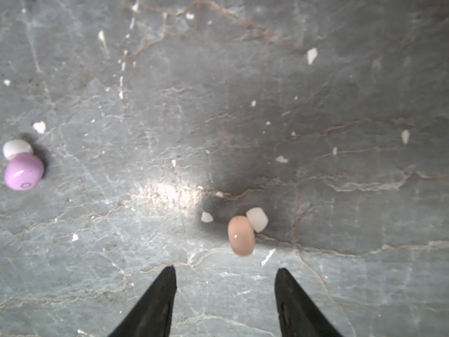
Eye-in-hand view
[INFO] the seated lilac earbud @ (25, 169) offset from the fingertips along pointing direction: 0.034 m
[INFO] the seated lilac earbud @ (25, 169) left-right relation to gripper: left
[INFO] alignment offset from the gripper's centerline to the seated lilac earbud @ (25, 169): 0.118 m left, then 0.039 m up
